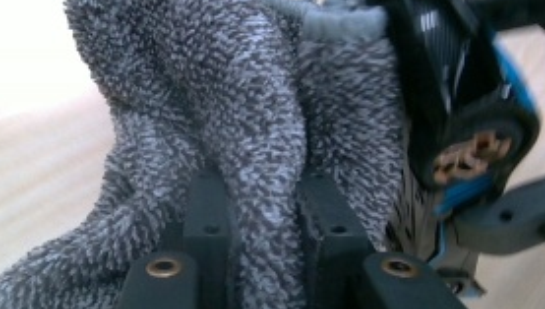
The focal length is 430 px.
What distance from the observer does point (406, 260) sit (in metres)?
0.075

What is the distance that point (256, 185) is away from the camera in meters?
0.089

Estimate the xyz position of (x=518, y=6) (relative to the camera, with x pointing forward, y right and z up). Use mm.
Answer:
(157, 82, 49)

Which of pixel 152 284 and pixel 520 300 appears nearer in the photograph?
pixel 152 284

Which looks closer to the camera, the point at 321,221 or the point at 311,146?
the point at 321,221

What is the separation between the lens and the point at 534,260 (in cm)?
27.8

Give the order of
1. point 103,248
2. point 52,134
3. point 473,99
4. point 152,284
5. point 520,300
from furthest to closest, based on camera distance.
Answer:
1. point 520,300
2. point 52,134
3. point 473,99
4. point 103,248
5. point 152,284

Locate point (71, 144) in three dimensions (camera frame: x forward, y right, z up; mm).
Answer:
(229, -114, 6)

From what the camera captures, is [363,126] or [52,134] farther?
[52,134]

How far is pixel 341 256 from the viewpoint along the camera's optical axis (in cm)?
7.6

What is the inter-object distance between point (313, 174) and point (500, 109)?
0.175ft

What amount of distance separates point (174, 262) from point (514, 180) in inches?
12.07

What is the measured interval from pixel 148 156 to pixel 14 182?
14.9 centimetres

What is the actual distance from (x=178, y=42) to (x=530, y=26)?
0.422ft

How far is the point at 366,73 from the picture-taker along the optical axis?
10.0cm

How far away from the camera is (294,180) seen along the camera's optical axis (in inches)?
3.68

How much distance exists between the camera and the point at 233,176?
9.2 cm

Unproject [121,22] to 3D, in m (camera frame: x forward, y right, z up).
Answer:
(0.097, -0.035, 0.031)

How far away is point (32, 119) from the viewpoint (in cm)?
23.1

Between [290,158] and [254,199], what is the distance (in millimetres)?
13

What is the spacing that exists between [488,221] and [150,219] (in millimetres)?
90

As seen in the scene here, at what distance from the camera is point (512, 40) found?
42.8 centimetres

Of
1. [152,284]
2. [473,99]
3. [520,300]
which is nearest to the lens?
[152,284]
